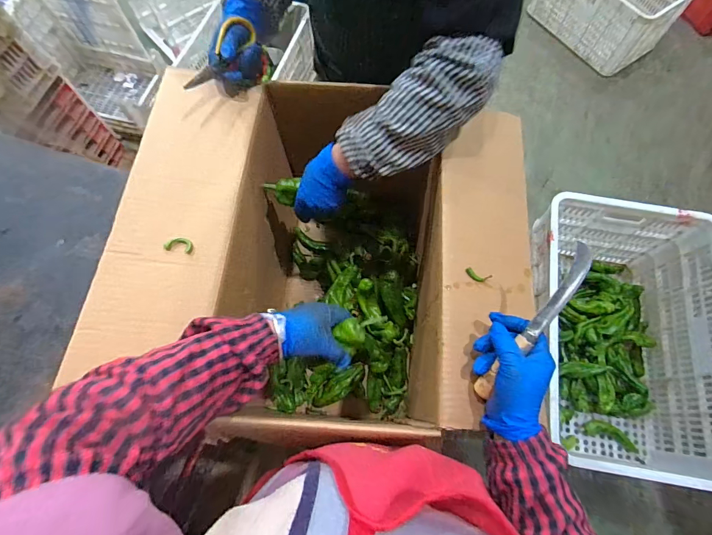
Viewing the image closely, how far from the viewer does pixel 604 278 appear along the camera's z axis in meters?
1.050

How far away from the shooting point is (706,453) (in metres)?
0.836

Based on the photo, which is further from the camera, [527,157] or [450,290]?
[527,157]

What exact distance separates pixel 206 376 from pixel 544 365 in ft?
1.160

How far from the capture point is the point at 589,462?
0.768 m

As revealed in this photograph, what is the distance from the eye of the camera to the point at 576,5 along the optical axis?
156.1 cm

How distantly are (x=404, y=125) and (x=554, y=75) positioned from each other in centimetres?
148.4

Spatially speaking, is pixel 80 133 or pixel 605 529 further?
pixel 80 133

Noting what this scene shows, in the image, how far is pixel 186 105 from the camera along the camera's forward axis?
57.4 cm

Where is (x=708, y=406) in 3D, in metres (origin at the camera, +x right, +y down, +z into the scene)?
(0.812, 0.319, 0.845)

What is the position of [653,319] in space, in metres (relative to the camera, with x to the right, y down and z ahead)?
(0.818, 0.143, 1.011)

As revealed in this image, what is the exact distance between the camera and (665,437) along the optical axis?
0.961 m

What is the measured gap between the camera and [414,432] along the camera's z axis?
445 mm

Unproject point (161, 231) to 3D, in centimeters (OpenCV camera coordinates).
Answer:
(-25.4, -4.8, 50.9)

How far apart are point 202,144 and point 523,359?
0.515 m

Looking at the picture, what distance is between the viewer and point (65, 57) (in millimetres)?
1733

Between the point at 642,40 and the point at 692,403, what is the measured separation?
4.845 ft

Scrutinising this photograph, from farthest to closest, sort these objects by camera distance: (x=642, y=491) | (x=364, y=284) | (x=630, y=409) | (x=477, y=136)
(x=642, y=491), (x=630, y=409), (x=364, y=284), (x=477, y=136)

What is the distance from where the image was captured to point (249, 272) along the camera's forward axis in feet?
2.022

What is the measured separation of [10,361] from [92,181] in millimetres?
313

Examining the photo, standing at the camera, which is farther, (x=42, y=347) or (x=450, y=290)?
(x=42, y=347)

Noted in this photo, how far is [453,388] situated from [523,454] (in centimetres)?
9.7

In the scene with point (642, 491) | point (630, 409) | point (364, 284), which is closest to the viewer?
point (364, 284)
